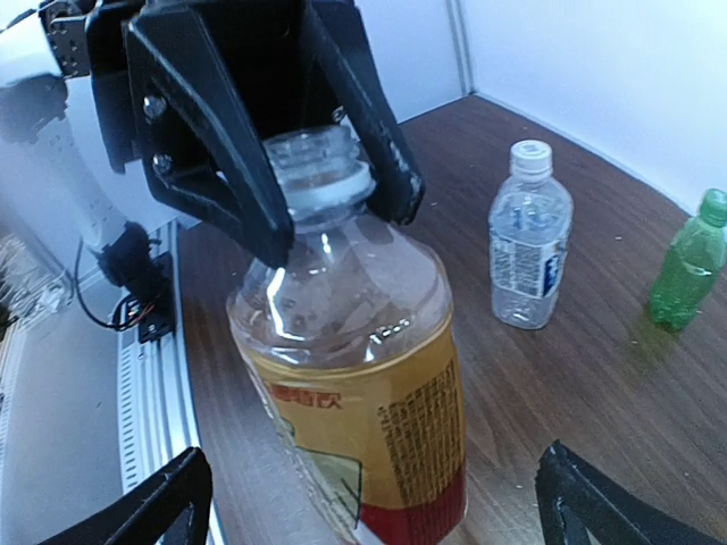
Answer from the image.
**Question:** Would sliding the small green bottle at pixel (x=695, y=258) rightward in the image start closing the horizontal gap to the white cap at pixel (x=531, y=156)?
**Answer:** no

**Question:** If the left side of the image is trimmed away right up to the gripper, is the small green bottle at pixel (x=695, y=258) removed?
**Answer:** no

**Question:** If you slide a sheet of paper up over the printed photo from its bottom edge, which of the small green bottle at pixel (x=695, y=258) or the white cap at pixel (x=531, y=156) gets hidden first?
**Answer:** the small green bottle

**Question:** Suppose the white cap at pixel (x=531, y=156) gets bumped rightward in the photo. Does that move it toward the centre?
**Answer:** no

